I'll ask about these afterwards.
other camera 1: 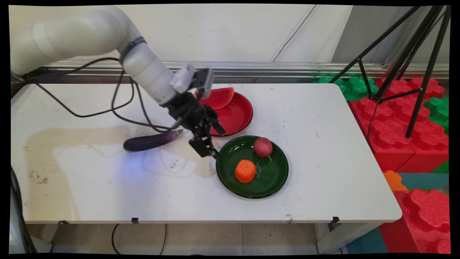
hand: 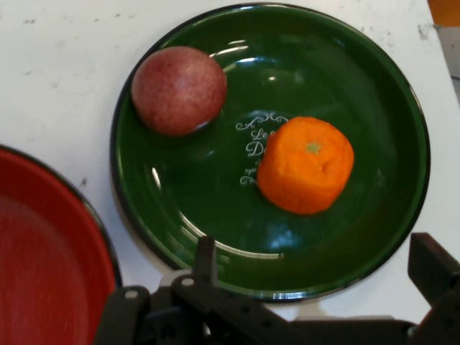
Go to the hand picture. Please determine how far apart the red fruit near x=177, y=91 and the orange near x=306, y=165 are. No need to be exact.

approx. 4 inches

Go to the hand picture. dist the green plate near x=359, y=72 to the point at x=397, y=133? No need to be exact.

approx. 2 inches

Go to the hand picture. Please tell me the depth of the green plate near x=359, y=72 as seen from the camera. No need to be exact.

approx. 14 inches

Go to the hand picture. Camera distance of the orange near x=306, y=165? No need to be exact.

approx. 11 inches

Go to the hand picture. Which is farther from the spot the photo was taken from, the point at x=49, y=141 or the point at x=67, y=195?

the point at x=49, y=141

